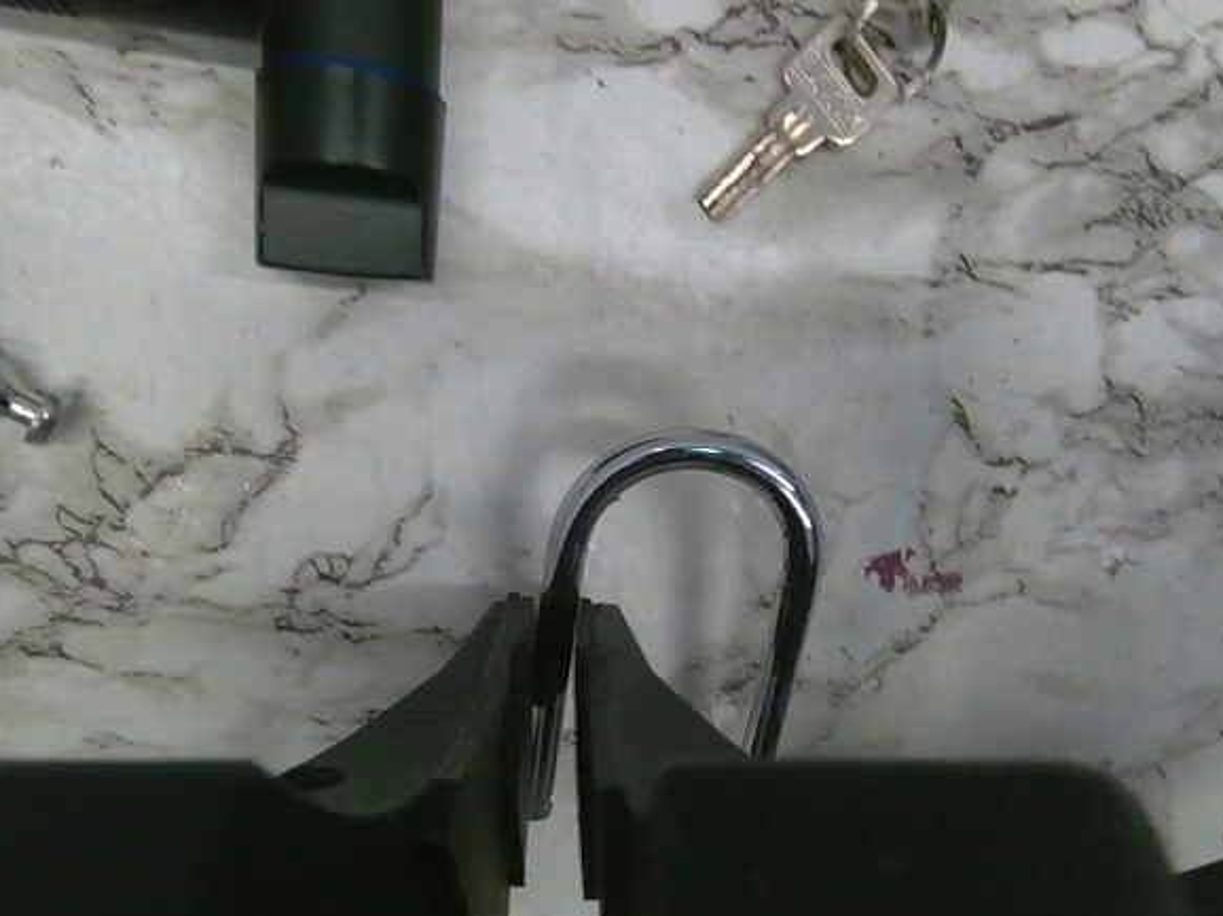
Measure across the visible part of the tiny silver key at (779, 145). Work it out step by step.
True size ≈ 4.1 cm
Edges: (709, 216), (872, 53)
Size in the image = √((872 - 709)² + (216 - 53)²) = 231 px
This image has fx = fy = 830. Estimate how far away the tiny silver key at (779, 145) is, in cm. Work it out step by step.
Distance = focal length × true size / size in the image = 830 × 4.1 / 231 = 14.7 cm
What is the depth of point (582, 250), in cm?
14.2
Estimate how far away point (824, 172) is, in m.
0.15
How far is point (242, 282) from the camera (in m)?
0.13
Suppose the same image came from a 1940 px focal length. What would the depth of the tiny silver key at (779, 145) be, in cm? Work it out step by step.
Distance = focal length × true size / size in the image = 1940 × 4.1 / 231 = 34.4 cm
